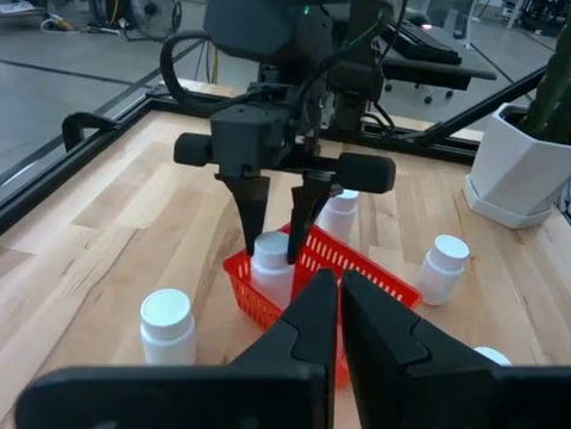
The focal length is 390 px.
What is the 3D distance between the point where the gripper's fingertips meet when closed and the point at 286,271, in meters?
0.236

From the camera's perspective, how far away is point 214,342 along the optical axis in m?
0.349

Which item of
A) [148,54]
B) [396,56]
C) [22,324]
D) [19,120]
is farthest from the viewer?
[148,54]

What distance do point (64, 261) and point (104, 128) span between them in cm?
27.2

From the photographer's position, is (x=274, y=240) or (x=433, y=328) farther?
(x=274, y=240)

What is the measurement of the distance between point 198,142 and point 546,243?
493 mm

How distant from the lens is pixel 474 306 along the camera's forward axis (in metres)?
0.414

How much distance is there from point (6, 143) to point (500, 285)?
258.8 cm

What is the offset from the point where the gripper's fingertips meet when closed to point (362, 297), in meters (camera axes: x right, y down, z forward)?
(0.001, -0.002, -0.025)

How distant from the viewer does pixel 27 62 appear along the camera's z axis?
10.541 feet

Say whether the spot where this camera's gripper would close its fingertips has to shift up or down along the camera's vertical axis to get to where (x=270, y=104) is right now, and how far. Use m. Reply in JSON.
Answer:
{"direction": "up", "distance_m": 0.102}

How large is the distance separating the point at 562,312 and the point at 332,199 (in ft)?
0.956

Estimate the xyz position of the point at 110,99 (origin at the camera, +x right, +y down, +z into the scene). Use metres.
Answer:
(-1.265, -0.830, 2.843)

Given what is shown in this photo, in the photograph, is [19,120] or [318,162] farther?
[19,120]

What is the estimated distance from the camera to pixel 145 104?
2.341ft

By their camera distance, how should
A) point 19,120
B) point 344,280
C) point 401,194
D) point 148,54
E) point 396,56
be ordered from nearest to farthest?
point 344,280, point 401,194, point 396,56, point 19,120, point 148,54

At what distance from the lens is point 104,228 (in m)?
0.456

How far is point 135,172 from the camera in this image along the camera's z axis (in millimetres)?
558

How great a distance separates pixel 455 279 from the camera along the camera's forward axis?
1.269 ft

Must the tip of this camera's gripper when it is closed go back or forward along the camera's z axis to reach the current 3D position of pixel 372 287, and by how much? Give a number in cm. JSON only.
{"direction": "back", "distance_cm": 1.9}

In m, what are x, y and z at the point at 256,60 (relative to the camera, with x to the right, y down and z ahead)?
(-0.017, -0.094, 0.236)

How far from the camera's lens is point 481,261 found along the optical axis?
0.478 m

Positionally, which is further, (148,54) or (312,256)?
(148,54)

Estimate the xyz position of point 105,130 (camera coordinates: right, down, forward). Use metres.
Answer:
(-0.278, -0.130, 0.608)

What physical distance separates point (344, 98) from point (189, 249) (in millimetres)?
396

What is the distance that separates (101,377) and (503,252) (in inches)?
21.94

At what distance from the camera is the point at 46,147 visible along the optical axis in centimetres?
223.6
